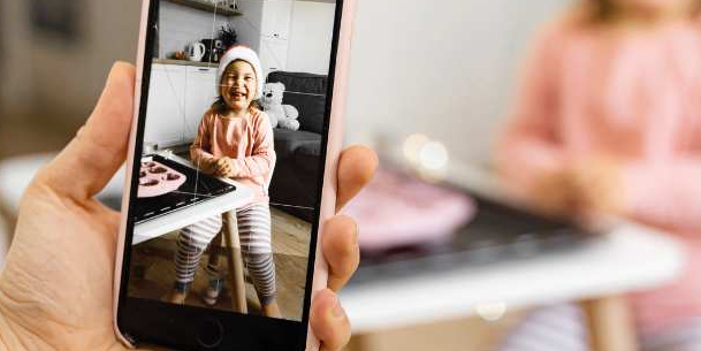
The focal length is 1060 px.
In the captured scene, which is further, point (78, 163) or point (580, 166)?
point (580, 166)

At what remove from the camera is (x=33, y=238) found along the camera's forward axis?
0.45 metres

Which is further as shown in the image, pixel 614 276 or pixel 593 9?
pixel 593 9

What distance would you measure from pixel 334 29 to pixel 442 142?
197cm

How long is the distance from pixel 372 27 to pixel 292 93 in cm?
179

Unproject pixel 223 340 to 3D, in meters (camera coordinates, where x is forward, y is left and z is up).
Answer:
(0.42, 0.05, -0.06)

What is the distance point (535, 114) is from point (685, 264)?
0.28 meters

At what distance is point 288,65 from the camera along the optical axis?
388 mm

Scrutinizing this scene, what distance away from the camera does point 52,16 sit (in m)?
2.93

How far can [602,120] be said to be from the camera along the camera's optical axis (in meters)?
1.16

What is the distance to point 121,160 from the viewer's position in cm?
44

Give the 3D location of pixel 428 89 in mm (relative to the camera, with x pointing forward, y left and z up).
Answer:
(2296, -169, 187)

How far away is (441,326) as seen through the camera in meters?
1.70

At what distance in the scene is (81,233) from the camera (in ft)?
1.47

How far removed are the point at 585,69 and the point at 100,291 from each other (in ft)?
2.76

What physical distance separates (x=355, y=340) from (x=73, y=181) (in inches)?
29.1

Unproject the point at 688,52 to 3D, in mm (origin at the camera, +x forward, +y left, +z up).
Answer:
(1127, -360, 131)

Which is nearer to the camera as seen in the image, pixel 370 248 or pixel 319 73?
pixel 319 73

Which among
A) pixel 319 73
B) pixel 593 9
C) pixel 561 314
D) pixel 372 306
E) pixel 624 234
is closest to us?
pixel 319 73

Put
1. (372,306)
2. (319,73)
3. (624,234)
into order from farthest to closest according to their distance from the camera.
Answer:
(624,234), (372,306), (319,73)

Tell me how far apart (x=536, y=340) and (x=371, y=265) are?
0.32m

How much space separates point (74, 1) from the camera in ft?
9.24

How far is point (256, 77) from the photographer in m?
0.38
